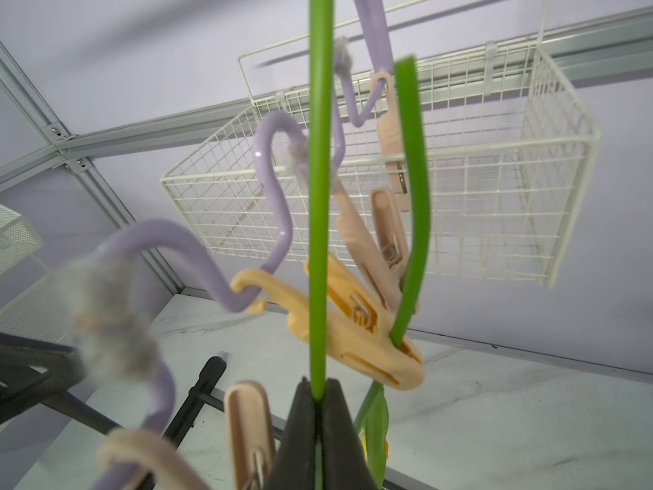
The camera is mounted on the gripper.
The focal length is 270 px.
From this vantage point, how far off is the spot at (x=206, y=26) (cm)? Reply in plain English.
Answer:
Around 29.5 cm.
which one is more distant the spot at (x=125, y=53) or the straight green tulip stem at (x=319, y=213)
Reply in plain English.
Answer:
The spot at (x=125, y=53) is the more distant one.
I need the actual distance from the spot at (x=125, y=53) to the spot at (x=60, y=435), not the on-screen one. In cm, please. Reply in plain English.
Answer:
Straight line: 64.9 cm.
Camera-to-spot at (x=626, y=214) range (cm)? Reply in plain English.
Answer:
28.4 cm, roughly.
camera to the spot at (x=297, y=44) distance pls
In cm, please. Reply in plain English.
Answer:
The depth is 27.6 cm.
What distance is the spot at (x=60, y=435) from the camera at (cm)? Reply in plain English.
Answer:
That's 51.2 cm.
Depth estimate for the spot at (x=585, y=90), please. In cm, please. Reply in plain English.
Answer:
About 23.4 cm from the camera.
